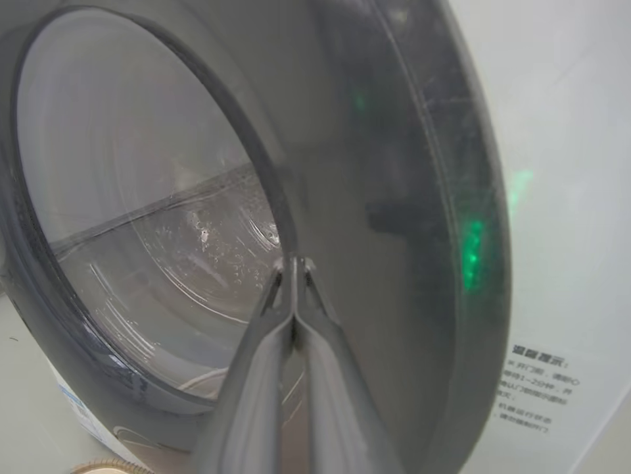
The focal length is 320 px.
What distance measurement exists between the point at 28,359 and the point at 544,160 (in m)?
0.927

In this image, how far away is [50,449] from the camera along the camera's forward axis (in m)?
0.457

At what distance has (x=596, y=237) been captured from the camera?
120 millimetres

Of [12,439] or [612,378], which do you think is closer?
[612,378]

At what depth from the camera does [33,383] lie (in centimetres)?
56.9

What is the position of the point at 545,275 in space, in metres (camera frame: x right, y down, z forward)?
(0.091, 0.015, 0.136)

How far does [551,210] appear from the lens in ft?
0.424

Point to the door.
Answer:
(398, 197)

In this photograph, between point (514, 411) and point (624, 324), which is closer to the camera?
point (624, 324)

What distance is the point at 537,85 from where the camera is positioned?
0.120 metres

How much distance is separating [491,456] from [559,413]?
4.7 cm

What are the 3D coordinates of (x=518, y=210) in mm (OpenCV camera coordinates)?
(81, -10, 140)

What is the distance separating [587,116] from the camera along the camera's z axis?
11.2cm

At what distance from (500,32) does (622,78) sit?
1.61 inches

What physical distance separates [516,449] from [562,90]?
0.518 ft

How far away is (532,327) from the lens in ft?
0.464

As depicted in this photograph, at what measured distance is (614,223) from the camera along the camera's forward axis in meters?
0.116
